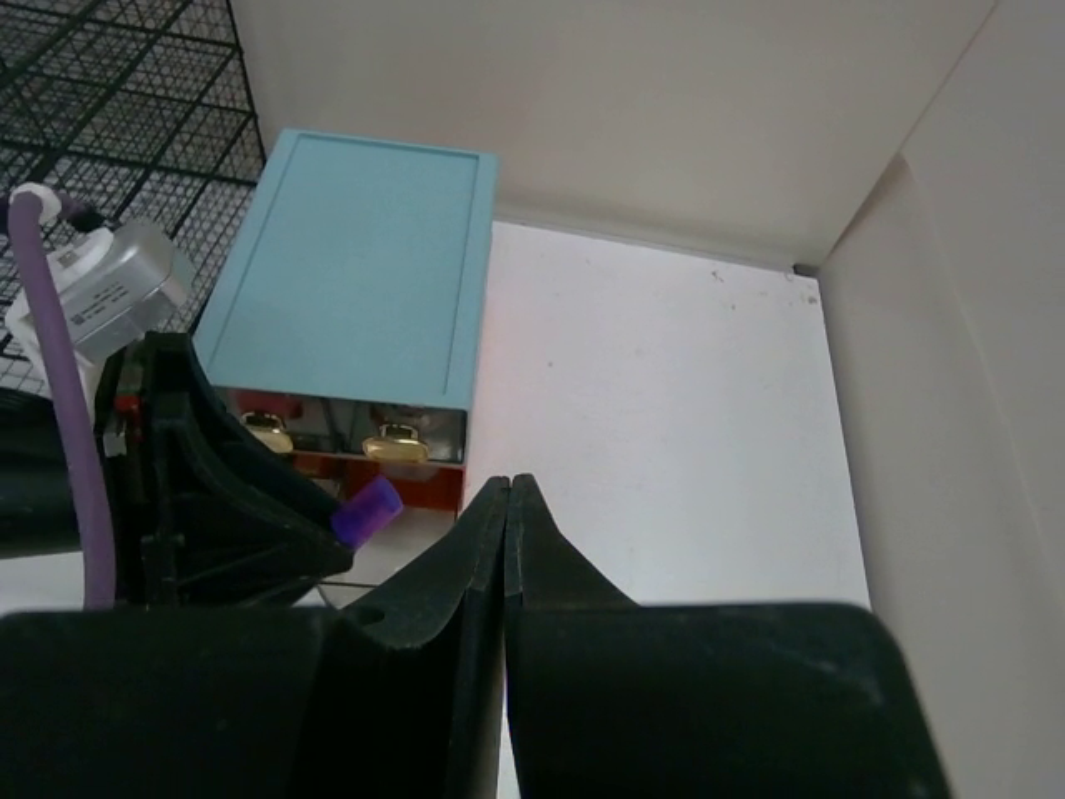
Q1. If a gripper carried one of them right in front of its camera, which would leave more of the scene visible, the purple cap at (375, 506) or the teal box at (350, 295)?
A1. the purple cap

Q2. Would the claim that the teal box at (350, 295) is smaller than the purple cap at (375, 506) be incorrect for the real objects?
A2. yes

